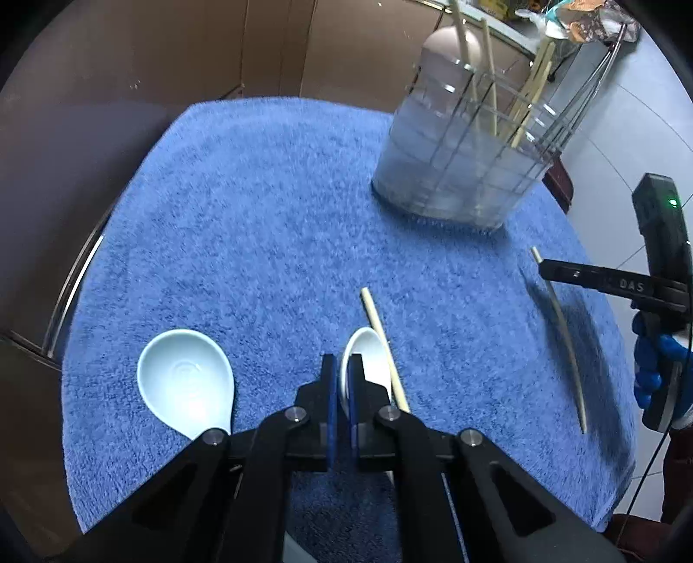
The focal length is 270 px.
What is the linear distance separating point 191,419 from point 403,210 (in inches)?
8.04

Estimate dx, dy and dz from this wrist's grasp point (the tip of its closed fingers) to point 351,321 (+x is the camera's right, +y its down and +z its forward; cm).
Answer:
(0.5, -1.7, 2.6)

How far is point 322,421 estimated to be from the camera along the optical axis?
0.244ft

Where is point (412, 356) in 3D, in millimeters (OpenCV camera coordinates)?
(42, 39, 155)

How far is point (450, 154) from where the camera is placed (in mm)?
151

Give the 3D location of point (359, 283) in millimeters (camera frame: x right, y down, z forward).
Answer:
(11, -6, 170)

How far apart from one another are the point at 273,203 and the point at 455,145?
13.6 cm

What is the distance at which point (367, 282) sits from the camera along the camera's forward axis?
172 millimetres

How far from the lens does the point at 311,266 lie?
168 millimetres

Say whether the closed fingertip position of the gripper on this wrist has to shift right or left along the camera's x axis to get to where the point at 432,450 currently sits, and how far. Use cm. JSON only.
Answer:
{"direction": "right", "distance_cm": 2.4}

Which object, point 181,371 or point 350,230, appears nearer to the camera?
point 181,371

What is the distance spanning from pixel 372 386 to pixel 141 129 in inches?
13.72

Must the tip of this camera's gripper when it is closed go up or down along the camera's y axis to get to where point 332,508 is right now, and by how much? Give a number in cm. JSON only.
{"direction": "down", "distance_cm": 7.8}

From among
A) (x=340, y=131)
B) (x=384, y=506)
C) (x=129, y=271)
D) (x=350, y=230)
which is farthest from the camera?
(x=340, y=131)

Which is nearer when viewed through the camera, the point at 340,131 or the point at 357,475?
the point at 357,475

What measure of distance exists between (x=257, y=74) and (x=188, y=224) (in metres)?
0.548

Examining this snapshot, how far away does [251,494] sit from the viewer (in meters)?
0.043

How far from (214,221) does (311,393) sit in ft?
0.459

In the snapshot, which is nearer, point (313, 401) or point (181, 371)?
point (313, 401)

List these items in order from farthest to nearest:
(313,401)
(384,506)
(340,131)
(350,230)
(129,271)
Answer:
(340,131), (350,230), (129,271), (384,506), (313,401)

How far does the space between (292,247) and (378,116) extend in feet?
0.890

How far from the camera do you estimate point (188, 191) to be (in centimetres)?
17.5

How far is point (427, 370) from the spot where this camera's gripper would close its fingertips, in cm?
5.8

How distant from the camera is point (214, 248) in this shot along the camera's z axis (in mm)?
157

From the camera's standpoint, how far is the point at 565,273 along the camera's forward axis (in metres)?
0.173

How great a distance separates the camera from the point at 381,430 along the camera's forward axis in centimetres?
7.1

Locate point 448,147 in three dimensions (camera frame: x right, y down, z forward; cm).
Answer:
(7.0, -9.5, 14.7)
